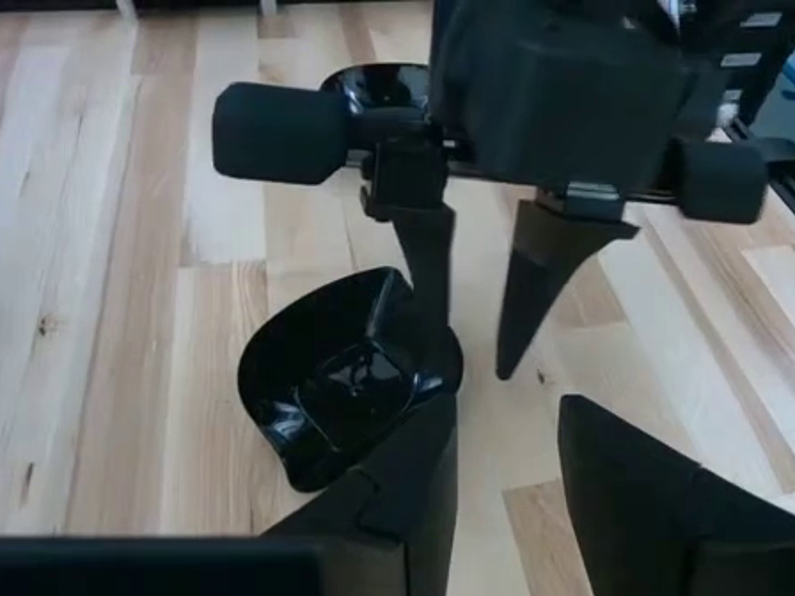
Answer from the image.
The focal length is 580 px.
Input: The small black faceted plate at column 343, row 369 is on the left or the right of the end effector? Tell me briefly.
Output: The answer is left.
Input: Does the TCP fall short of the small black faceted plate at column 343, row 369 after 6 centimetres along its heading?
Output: Yes
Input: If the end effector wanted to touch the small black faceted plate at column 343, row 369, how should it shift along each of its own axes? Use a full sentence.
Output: Move the gripper 6.0 centimetres to the left, 4.5 centimetres down and 12.4 centimetres forward.
